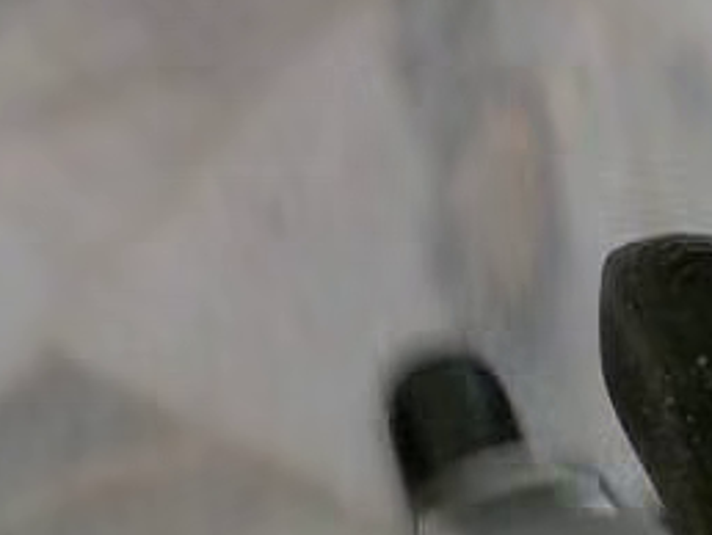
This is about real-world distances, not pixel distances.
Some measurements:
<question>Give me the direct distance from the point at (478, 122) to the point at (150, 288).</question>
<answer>8.5 inches.</answer>
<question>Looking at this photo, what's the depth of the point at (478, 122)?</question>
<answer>26.1 inches.</answer>
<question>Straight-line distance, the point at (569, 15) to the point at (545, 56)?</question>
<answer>1.1 inches.</answer>
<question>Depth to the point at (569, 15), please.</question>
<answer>26.0 inches.</answer>
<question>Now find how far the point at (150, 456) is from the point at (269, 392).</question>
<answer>3.3 inches.</answer>
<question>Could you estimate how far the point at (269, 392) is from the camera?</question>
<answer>26.4 inches.</answer>
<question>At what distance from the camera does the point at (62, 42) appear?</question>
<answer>26.4 inches.</answer>
